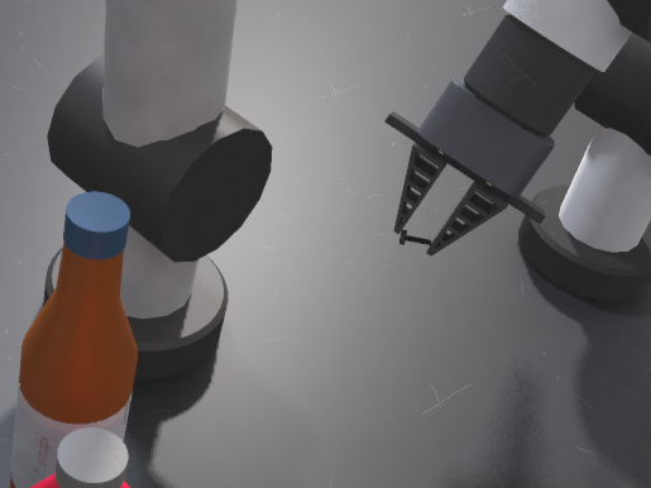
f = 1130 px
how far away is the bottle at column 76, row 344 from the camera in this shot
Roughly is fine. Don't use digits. five hundred forty-nine millimetres
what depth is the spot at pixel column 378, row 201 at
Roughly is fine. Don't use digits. nine hundred eighty-five millimetres
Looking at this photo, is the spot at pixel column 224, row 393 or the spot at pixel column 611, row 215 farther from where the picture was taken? the spot at pixel column 611, row 215
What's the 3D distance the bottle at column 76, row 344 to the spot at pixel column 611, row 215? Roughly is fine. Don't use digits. five hundred sixteen millimetres
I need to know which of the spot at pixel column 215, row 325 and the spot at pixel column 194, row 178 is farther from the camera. the spot at pixel column 215, row 325
